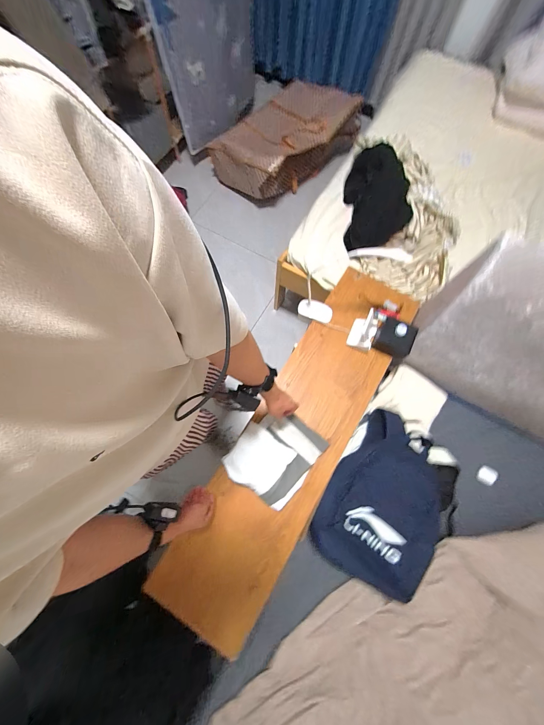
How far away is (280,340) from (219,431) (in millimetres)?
673

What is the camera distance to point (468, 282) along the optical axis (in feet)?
2.321

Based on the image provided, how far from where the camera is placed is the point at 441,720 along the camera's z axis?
660 millimetres

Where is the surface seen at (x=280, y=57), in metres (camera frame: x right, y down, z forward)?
(0.055, -2.032, 1.862)

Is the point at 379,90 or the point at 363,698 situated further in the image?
the point at 379,90

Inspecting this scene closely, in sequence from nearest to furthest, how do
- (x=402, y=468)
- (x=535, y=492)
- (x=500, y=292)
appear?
(x=500, y=292), (x=402, y=468), (x=535, y=492)

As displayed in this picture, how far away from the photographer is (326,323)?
0.926m

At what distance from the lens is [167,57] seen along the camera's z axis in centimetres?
159.8

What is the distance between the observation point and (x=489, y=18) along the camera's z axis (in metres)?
1.554

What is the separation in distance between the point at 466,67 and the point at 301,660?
2965 mm

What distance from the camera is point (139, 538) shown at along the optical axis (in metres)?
0.449

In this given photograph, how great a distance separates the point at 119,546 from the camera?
16.36 inches

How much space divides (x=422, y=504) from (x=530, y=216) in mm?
1723

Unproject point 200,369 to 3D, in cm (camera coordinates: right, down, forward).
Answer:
(-12.9, 1.6, 47.2)

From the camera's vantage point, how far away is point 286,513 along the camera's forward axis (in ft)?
2.396

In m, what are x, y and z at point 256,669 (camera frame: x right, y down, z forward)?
(-0.048, 0.950, 0.752)

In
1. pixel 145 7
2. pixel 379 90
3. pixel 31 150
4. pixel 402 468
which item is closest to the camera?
pixel 31 150

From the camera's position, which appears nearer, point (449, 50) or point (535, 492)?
point (535, 492)

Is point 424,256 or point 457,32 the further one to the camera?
point 457,32

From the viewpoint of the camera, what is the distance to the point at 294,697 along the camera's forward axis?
0.705 m

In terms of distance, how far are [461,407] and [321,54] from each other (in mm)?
2423

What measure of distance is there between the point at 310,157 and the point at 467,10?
3.604 ft

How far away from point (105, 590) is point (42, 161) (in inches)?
38.80
